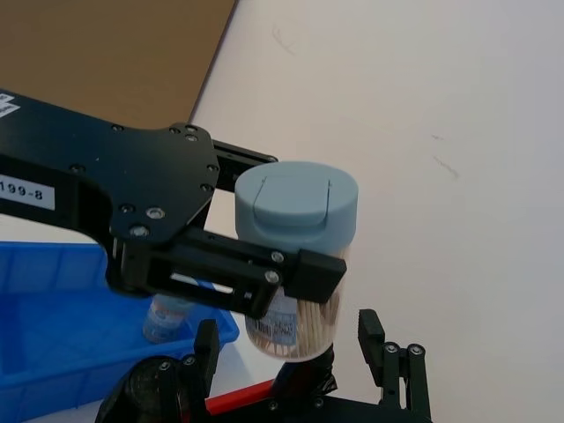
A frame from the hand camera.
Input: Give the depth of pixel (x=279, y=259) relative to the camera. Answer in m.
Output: 0.131 m or so.
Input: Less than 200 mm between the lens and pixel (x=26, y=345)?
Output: No
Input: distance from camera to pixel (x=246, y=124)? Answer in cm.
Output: Its depth is about 65.5 cm.
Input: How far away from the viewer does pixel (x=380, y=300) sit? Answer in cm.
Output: The camera is 42.2 cm from pixel (x=380, y=300).
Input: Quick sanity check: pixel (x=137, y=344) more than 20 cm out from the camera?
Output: Yes
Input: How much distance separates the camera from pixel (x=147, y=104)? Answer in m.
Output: I'd estimate 0.701 m.
